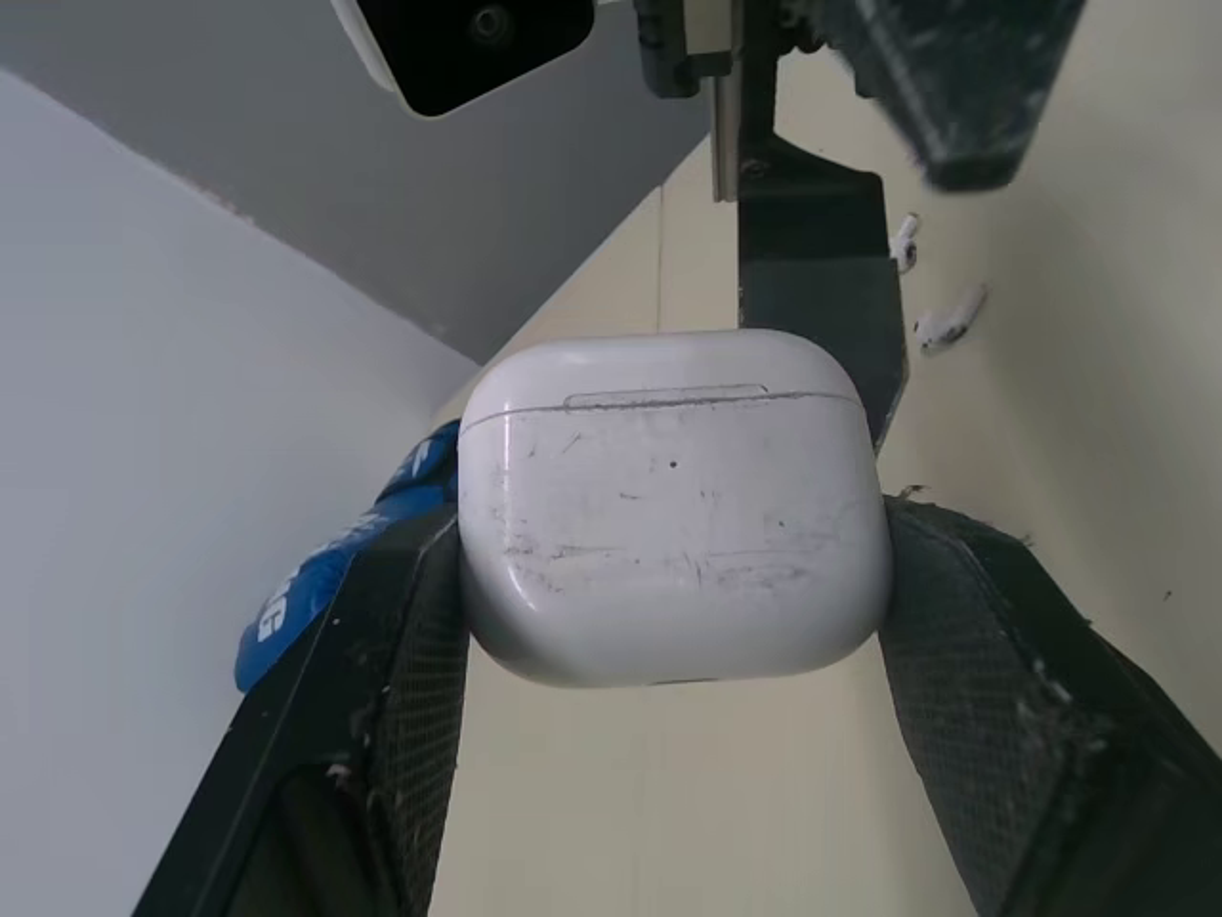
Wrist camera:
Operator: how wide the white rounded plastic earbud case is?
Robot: 4.9 cm.
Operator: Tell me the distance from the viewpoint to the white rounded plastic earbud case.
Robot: 8.5 cm.
